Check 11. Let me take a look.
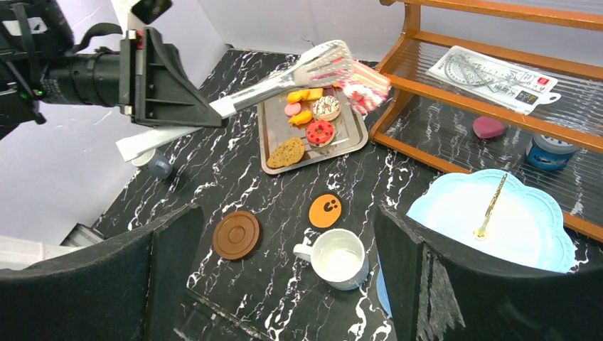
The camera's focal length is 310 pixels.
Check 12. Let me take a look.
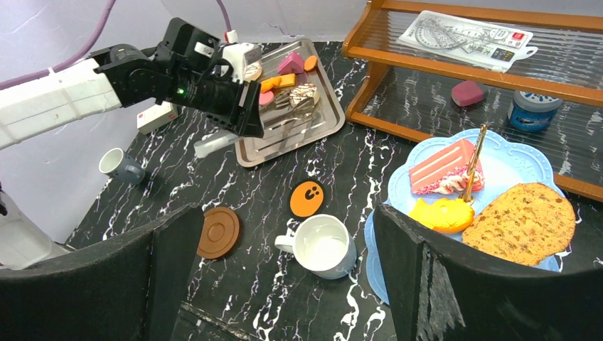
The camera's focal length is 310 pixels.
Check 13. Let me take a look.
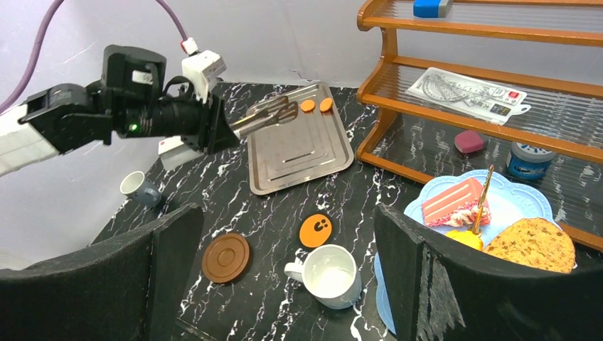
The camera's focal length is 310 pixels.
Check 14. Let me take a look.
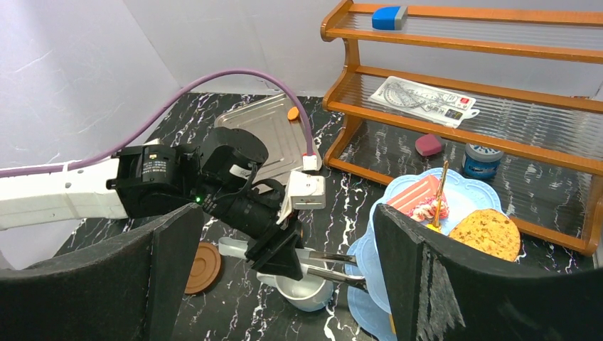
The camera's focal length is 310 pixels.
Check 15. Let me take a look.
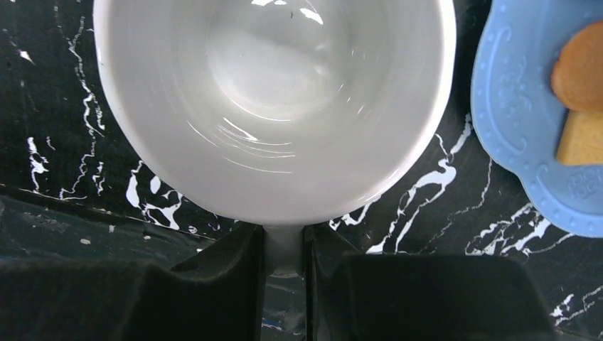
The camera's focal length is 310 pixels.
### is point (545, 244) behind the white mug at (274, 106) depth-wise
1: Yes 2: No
1

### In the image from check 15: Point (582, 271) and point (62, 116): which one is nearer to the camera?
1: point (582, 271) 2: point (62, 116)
2

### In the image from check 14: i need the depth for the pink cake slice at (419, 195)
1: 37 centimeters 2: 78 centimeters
1

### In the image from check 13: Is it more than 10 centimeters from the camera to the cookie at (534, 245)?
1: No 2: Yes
2

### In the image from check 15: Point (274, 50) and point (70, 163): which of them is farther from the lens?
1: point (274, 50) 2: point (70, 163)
2

